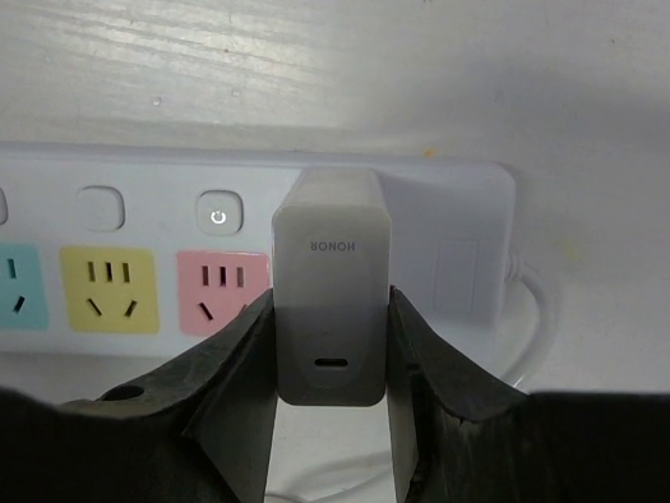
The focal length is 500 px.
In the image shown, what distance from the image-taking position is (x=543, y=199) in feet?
0.594

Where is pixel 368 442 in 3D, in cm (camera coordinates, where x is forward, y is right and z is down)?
(22.1, 1.5, 8.3)

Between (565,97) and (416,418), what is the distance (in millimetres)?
140

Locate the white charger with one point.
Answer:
(331,253)

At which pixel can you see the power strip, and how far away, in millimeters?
[448, 208], 164 millimeters

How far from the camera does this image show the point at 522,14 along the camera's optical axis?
0.524 feet

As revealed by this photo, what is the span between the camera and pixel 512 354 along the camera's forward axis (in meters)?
0.204

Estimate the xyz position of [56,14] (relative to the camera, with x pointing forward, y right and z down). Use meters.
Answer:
(0.165, -0.092, -0.078)

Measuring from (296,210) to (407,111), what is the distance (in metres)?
0.076

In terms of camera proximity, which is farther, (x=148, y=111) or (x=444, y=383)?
(x=148, y=111)

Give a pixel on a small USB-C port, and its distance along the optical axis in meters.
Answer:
(331, 363), 0.126 meters

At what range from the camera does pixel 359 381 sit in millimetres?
127

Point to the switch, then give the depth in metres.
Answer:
[221, 213], 0.156 metres

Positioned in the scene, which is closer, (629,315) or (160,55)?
(160,55)

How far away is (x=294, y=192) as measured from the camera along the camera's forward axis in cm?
13.0

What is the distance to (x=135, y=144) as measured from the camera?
17.9 cm

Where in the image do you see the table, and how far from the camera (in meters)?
(317,36), 0.164 meters

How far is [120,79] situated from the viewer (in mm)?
171

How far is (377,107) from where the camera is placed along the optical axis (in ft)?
0.563

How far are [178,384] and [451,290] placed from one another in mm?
115

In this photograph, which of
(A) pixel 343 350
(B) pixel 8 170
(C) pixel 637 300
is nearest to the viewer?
(A) pixel 343 350

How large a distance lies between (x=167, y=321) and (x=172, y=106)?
74mm
